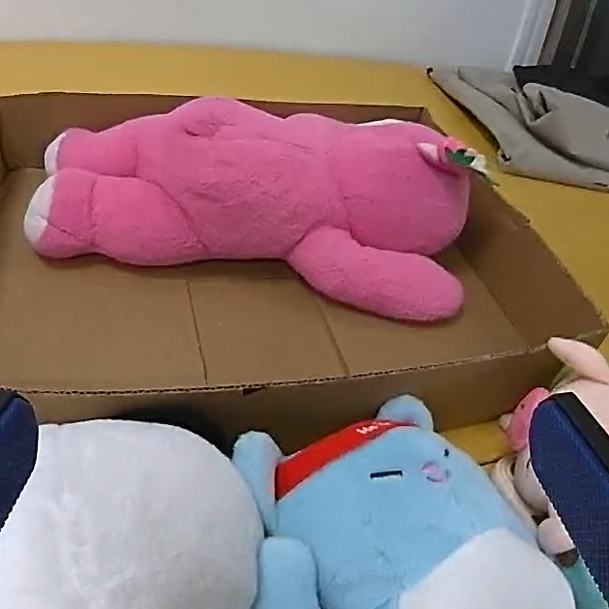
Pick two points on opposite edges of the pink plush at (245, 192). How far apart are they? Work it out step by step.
Physical size ≈ 36.5 cm
Endpoints: (46, 157), (460, 230)
Size in the image = √((460 - 46)² + (230 - 157)²) = 420 px
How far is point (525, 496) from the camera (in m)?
0.325
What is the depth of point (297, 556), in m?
0.224
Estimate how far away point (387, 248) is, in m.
0.480
